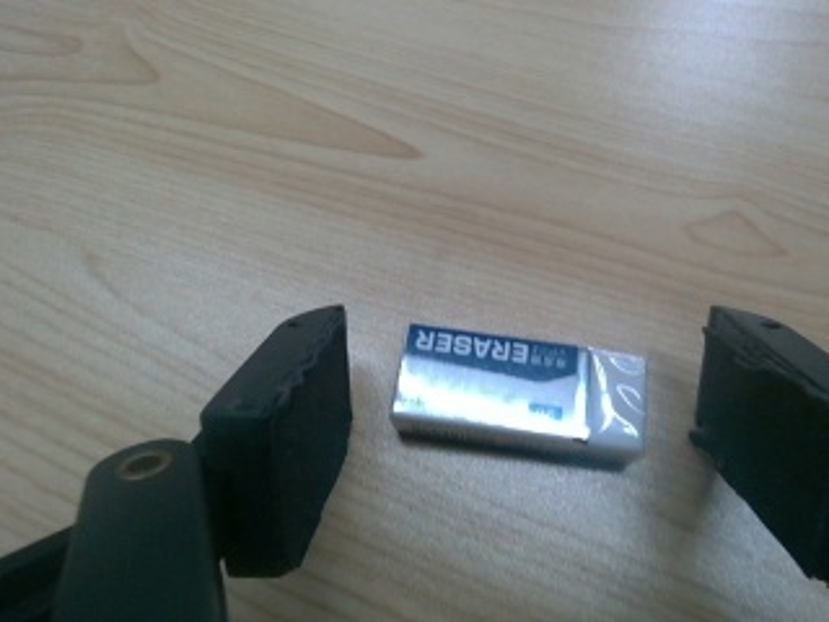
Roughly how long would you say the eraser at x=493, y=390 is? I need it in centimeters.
4.2
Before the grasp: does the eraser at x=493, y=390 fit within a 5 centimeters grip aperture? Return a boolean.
true
